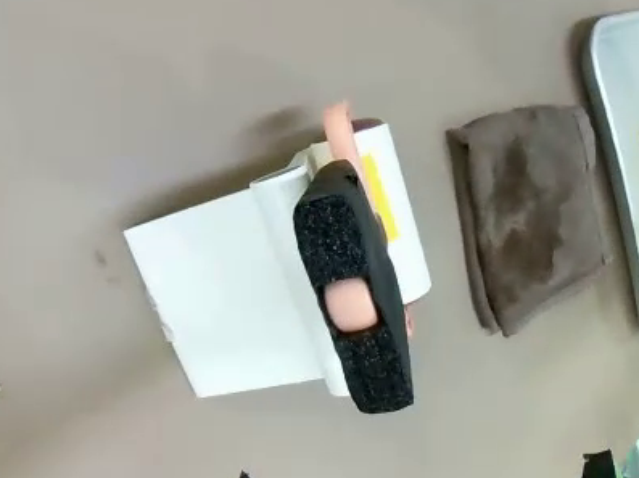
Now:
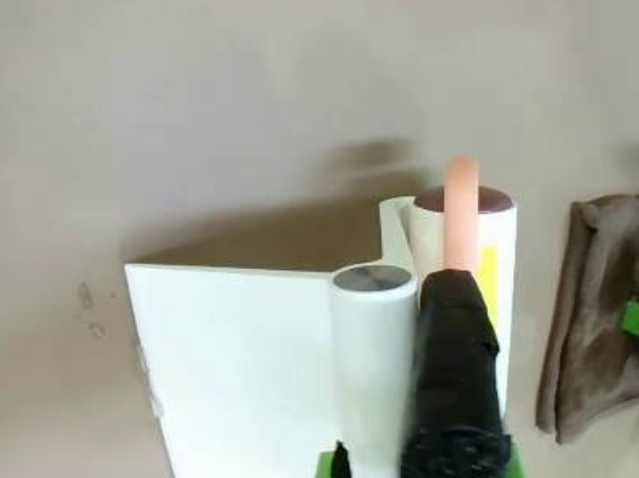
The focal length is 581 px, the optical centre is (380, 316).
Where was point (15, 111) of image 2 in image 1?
[27, 144]
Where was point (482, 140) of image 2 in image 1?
[367, 93]
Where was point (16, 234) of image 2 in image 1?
[44, 225]
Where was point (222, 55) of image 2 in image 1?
[157, 77]
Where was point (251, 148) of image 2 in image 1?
[193, 135]
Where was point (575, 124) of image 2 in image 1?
[446, 63]
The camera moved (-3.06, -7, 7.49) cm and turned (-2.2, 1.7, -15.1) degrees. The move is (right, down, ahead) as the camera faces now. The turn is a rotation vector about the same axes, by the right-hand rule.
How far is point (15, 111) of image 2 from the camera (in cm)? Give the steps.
In image 1: (27, 144)
Lens distortion: too large to triangulate
Depth ≈ 16.1 cm
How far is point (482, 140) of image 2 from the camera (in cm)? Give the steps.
In image 1: (367, 93)
Lens distortion: too large to triangulate
Depth ≈ 28.3 cm
